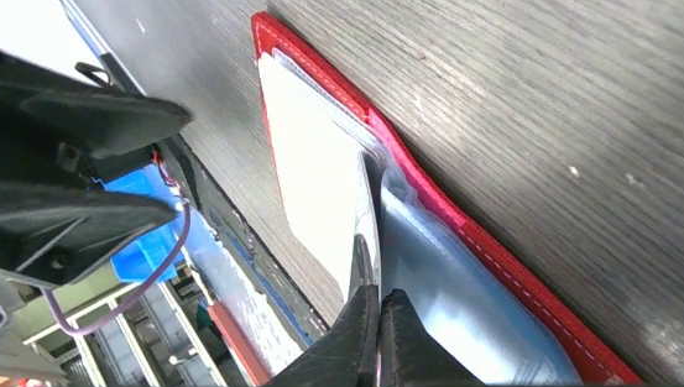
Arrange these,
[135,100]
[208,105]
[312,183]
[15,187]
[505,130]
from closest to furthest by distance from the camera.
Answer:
[505,130] → [312,183] → [15,187] → [135,100] → [208,105]

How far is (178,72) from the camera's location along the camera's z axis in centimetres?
34.2

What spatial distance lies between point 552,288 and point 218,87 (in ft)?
0.69

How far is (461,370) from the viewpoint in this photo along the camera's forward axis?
0.09m

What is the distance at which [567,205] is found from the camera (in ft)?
0.33

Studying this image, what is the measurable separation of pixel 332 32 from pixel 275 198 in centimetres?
15.0

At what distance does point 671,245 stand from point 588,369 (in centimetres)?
4.0

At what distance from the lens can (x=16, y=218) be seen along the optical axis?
228 millimetres

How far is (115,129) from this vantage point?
262 millimetres

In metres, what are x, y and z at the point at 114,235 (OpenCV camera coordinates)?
(-0.101, 0.019, 0.247)

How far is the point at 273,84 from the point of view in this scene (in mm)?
186

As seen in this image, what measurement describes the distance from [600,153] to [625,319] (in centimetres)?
3.6

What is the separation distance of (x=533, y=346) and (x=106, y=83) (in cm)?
55.3

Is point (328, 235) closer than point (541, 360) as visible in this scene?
No

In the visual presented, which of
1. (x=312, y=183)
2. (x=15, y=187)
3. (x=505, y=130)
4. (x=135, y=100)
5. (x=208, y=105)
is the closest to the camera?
(x=505, y=130)

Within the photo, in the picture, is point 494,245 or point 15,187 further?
point 15,187

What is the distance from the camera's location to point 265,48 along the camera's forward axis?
0.618 feet

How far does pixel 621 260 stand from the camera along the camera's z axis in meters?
0.09

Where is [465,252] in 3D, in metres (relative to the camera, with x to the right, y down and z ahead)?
(0.031, 0.015, 0.129)

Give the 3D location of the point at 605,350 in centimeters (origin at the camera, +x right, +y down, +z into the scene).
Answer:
(5.5, 3.3, 10.5)

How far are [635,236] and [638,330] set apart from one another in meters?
0.02

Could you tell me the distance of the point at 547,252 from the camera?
0.364ft

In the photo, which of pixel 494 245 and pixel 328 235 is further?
pixel 328 235
